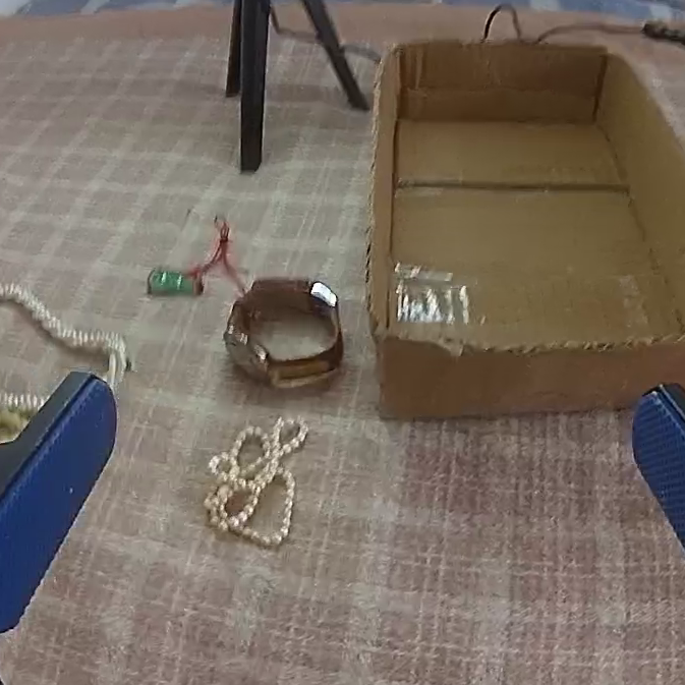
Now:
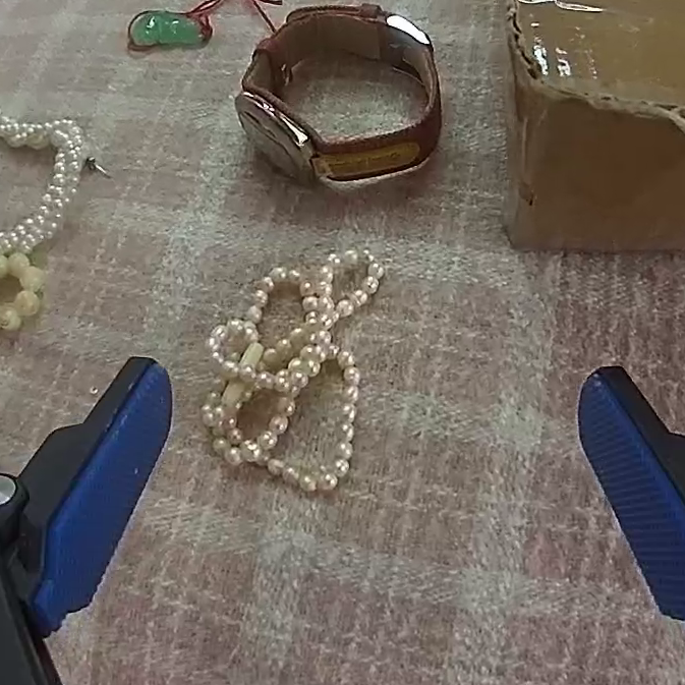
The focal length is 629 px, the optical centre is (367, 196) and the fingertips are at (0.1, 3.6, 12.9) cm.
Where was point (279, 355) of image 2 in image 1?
[248, 473]
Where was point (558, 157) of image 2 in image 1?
[391, 365]
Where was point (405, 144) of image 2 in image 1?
[322, 361]
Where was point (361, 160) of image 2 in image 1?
[296, 369]
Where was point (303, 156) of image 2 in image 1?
[263, 367]
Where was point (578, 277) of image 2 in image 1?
[421, 433]
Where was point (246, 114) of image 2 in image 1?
[229, 342]
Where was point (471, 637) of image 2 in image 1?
[360, 622]
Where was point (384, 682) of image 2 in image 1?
[310, 651]
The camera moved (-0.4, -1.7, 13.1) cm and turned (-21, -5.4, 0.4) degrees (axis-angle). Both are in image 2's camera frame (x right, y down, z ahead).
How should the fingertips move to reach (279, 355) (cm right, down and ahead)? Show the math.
In image 1: (248, 473)
Lens distortion: too large to triangulate
Depth: about 15.2 cm
Right of the camera: about -2.2 cm
Down from the camera: about 4.0 cm
Offset = (right, down, depth) - fingertips = (-2.2, 4.0, 15.2) - (0.1, 3.6, 12.9) = (-2.3, 0.4, 2.3) cm
If I closed now, would that point be between the fingertips? no
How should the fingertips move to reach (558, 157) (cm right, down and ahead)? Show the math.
In image 1: (391, 365)
Lens distortion: small
Corrected for the turn = (391, 365) rotated by (21, 5.4, -0.4) degrees = (450, 130)
Parallax in x = 450 - 558 = -108 px
Pixels from centre = 450 - 367 = 83 px
Depth = (focal length * move right - pixels from centre * move ahead) / parallax = (629 * (-0.4) - 83 * 13.1) / (-108) = (-251.6 - 1087.3) / (-108) = -1338.9 / (-108) = 12.4 cm
Right of the camera = (x - centre x) * depth / focal length = (558 - 367) * 12.4 / 629 = 3.8 cm
Down from the camera = (y - centre y) * depth / focal length = (157 - 196) * 12.4 / 629 = -0.8 cm
Offset = (right, down, depth) - fingertips = (3.8, -0.8, 12.4) - (0.1, 3.6, 12.9) = (3.7, -4.4, -0.5) cm
If I closed now, would that point be between the fingertips? no
